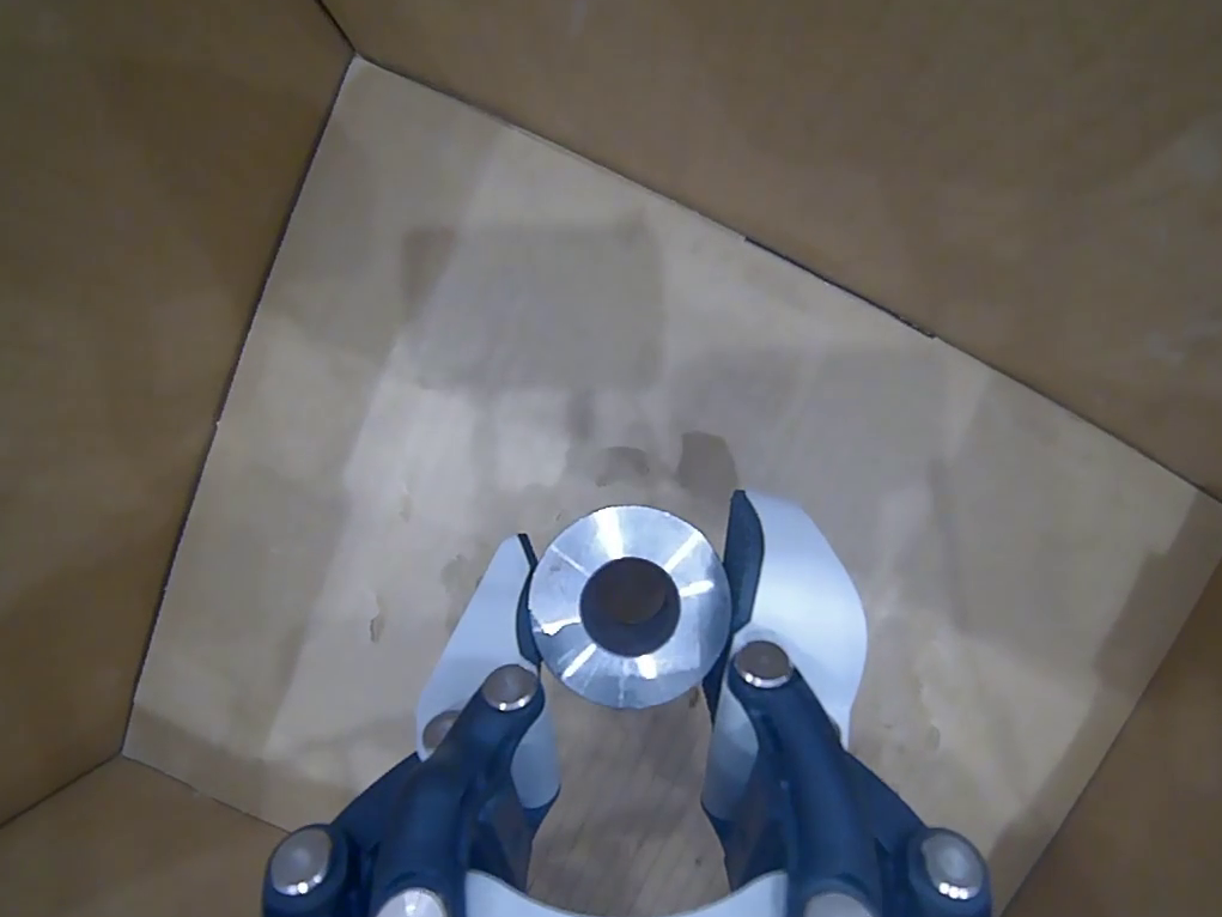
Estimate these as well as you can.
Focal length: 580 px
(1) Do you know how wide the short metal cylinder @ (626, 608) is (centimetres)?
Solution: 3.6 cm or so.
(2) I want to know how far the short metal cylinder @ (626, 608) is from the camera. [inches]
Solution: The camera is 4.0 in from the short metal cylinder @ (626, 608).
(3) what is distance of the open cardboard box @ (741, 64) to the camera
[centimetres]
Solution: It's 9.3 cm away.
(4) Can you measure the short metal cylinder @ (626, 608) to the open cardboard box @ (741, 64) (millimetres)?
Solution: Estimated: 95 mm.
